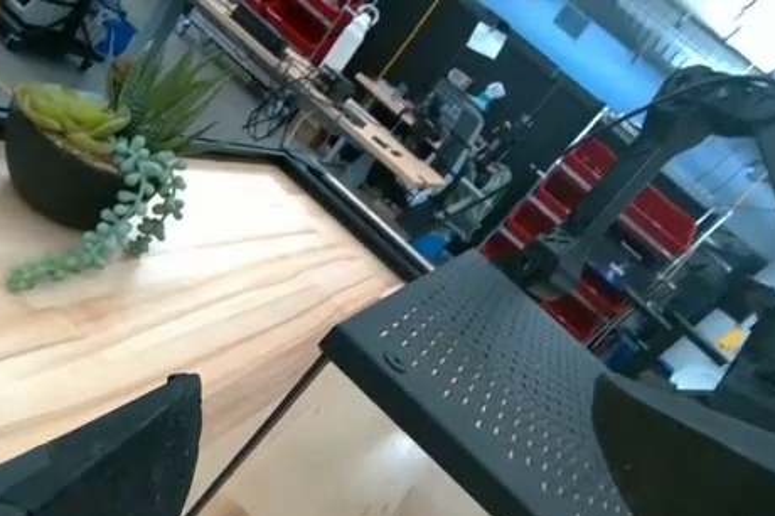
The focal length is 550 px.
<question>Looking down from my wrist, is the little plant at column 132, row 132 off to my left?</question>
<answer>Yes</answer>
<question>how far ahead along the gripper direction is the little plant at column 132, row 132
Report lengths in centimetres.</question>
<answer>~27.7 cm</answer>
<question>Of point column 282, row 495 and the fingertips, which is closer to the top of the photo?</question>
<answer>The fingertips</answer>
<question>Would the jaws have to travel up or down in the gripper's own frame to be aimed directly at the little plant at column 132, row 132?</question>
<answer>Up</answer>
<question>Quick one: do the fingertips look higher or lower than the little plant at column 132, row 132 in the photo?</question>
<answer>Lower</answer>
